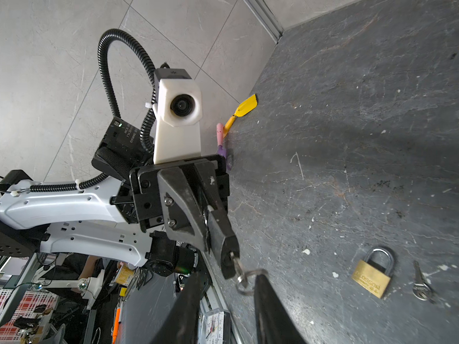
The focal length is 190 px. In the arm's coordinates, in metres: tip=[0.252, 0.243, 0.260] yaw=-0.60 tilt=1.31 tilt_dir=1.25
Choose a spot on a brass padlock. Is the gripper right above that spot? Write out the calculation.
Brass padlock: at (368, 276)
Where the gripper would land: (379, 321)
Error right in the image ≈ 0.010 m (as if seen from straight overhead; perspective puts the point's pixel left of the landing spot)
Error up in the image ≈ 0.041 m
Image right, in the arm's axes = (cos(yaw), sin(yaw)) = (cos(-0.60), sin(-0.60)) = (0.825, -0.565)
Image up, in the arm's axes = (-sin(yaw), cos(yaw)) = (0.565, 0.825)
Move = error right × image right + error up × image up = 0.010 × (0.825, -0.565) + 0.041 × (0.565, 0.825) = (0.031, 0.028) m
New position = tip + move = (0.252, 0.243) + (0.031, 0.028) = (0.283, 0.271) m
Distance to move = √(0.031² + 0.028²) = 0.042 m
Lined up (within 0.02 m)? 0.042 ≥ 0.02, so no
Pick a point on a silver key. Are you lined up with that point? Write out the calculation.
Silver key: at (422, 290)
Where the gripper would land: (379, 321)
Error right in the image ≈ 0.051 m
Error up in the image ≈ 0.021 m
Image right, in the arm's axes = (cos(yaw), sin(yaw)) = (cos(-0.60), sin(-0.60)) = (0.825, -0.565)
Image up, in the arm's axes = (-sin(yaw), cos(yaw)) = (0.565, 0.825)
Move = error right × image right + error up × image up = 0.051 × (0.825, -0.565) + 0.021 × (0.565, 0.825) = (0.054, -0.011) m
New position = tip + move = (0.252, 0.243) + (0.054, -0.011) = (0.306, 0.232) m
Distance to move = √(0.054² + (-0.011)²) = 0.055 m
Lined up (within 0.02 m)? 0.055 ≥ 0.02, so no
